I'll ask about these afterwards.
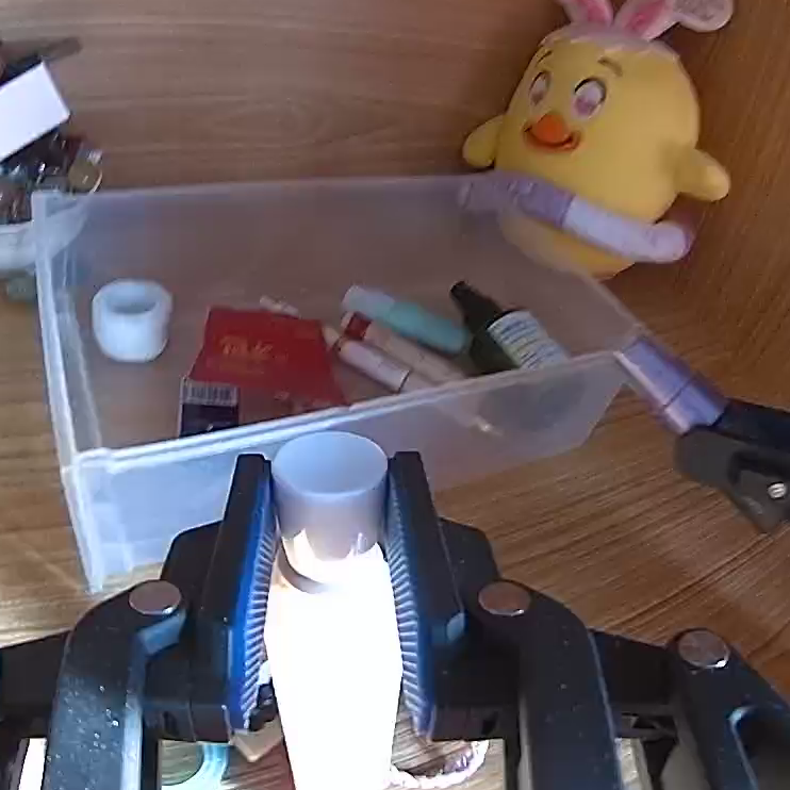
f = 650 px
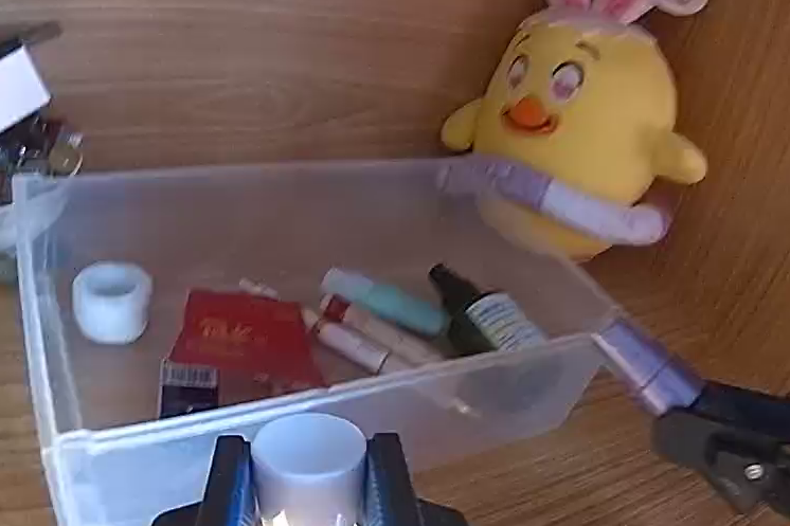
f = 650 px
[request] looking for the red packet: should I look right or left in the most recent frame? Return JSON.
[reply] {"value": "left"}
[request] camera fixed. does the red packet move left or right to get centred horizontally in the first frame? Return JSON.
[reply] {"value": "right"}
